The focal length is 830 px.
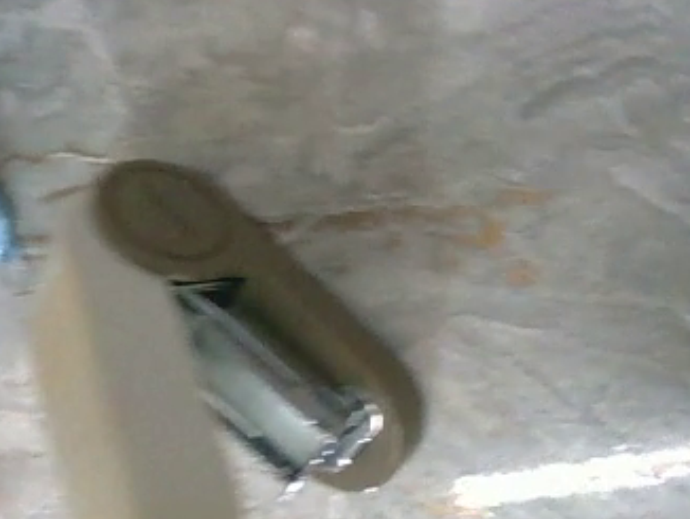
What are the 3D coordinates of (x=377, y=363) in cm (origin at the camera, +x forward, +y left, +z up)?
(13.1, -0.5, -1.7)

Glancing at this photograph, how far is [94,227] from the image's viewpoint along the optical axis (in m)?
0.123

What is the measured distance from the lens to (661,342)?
0.365 feet

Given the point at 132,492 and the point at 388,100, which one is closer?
the point at 132,492

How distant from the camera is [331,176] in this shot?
0.426ft

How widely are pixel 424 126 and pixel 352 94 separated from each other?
0.012 metres

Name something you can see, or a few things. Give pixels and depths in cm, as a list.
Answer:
- stapler (269,354): 13.1 cm
- cream lid (132,424): 10.2 cm

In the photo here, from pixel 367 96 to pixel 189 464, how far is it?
0.058 meters

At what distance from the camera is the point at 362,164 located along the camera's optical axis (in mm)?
126

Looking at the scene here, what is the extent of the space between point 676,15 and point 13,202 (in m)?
0.133

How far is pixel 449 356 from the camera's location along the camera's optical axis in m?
0.129

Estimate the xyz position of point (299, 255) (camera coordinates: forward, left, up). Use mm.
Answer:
(138, 8, 1)

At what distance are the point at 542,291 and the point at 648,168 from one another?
0.073 ft

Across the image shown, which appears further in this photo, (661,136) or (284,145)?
(284,145)

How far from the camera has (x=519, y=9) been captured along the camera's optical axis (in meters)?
0.107

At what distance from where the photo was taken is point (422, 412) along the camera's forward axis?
0.135 m

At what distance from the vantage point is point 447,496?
0.138 m

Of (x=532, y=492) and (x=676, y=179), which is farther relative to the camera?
(x=532, y=492)
